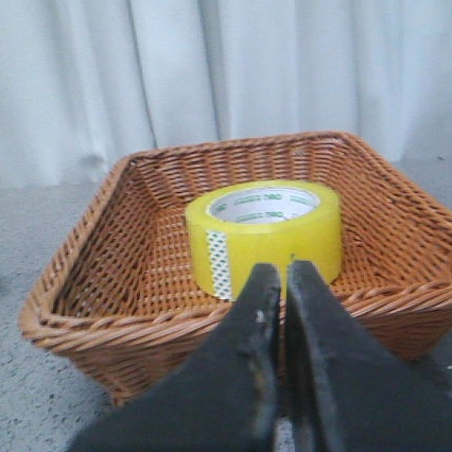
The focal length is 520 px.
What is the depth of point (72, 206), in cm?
59.3
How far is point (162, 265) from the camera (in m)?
0.408
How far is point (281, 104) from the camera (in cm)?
66.1
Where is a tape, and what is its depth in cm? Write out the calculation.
Pixel: (276, 223)
Edge pixels: (191, 247), (340, 228)
Apparent size = sqrt((340 - 191)^2 + (247 - 228)^2) = 150 px
Real size: about 10.1 cm
Depth = focal length * real size / apparent size = 520 * 10.1 / 150 = 35.0 cm
